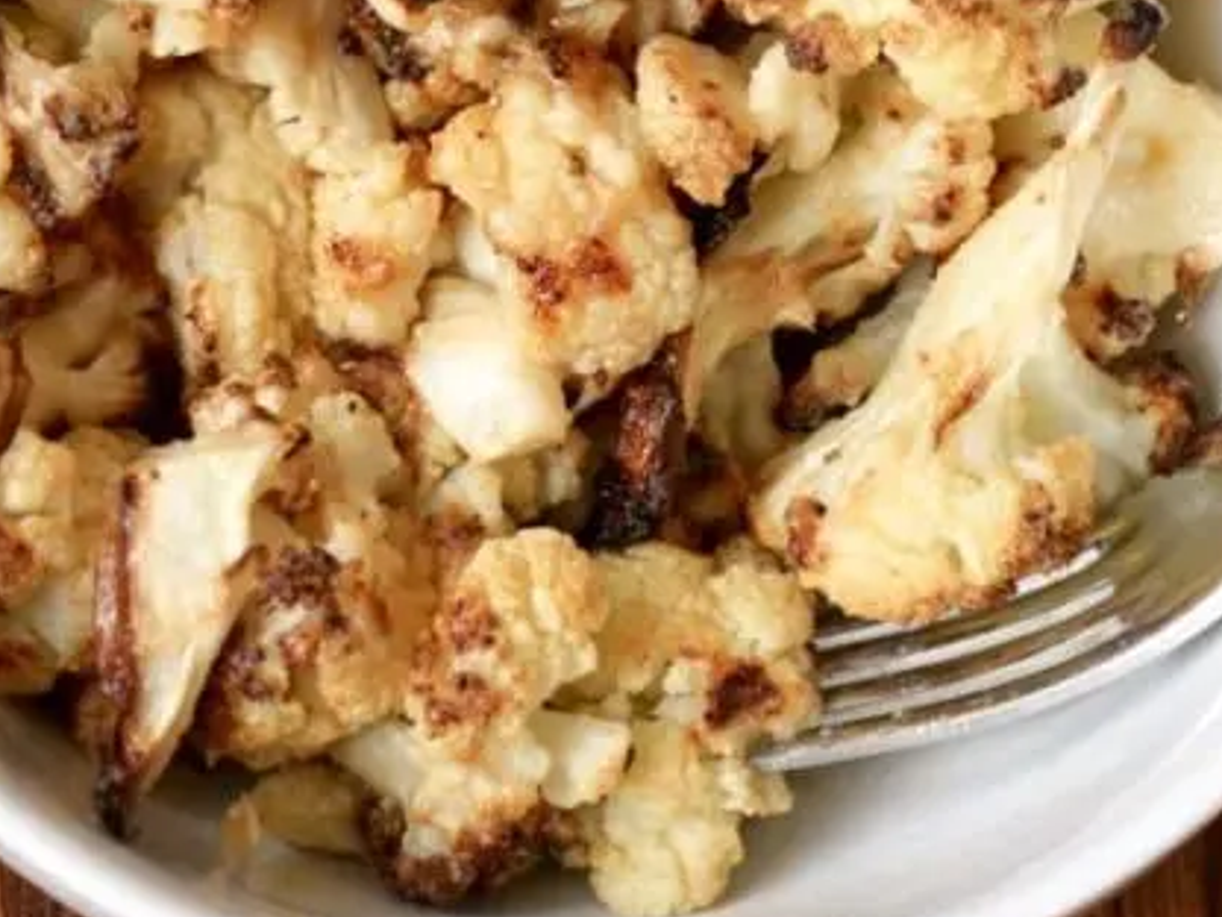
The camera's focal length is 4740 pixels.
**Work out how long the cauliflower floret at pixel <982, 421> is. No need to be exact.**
2 inches

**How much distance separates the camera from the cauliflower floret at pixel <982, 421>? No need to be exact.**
18 inches

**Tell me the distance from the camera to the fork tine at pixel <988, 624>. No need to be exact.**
18 inches

